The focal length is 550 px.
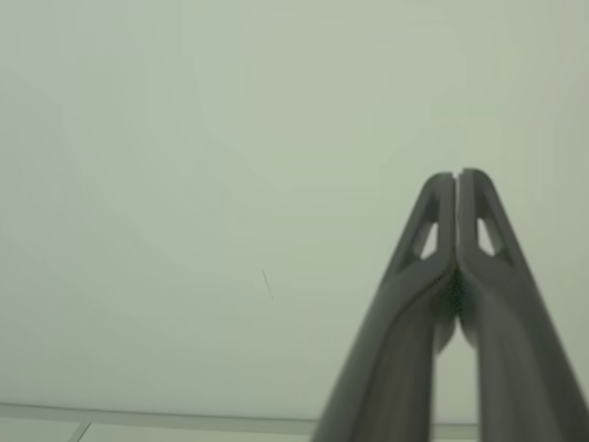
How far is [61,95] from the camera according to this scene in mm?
864

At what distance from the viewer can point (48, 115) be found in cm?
88.6

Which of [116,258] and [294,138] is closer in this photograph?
[294,138]

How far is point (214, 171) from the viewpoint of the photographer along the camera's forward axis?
0.872 metres

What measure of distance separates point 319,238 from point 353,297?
0.131 meters

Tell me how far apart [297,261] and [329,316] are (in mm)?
127

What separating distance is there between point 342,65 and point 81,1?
34.1 cm

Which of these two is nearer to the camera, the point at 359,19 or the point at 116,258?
the point at 359,19

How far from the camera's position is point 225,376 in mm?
1122

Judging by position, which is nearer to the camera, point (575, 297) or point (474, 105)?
point (474, 105)

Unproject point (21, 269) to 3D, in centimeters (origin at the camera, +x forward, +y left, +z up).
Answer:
(107.8, 45.8, -8.2)

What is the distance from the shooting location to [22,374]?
4.093ft

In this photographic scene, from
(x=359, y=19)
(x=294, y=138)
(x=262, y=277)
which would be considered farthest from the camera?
(x=262, y=277)

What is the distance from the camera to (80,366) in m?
1.194

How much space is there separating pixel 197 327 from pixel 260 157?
0.386 meters

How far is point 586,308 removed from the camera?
2.767ft

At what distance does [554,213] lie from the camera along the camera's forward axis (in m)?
0.766

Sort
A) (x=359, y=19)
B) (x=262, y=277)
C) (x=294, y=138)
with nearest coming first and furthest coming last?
(x=359, y=19), (x=294, y=138), (x=262, y=277)

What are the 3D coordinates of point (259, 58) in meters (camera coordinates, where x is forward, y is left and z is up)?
(0.756, 0.043, 0.219)

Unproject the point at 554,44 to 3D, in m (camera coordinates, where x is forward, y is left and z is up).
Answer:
(0.639, -0.328, 0.229)

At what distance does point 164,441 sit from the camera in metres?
1.167

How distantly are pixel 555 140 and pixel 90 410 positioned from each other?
1085 millimetres

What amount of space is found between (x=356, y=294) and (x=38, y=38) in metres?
0.587
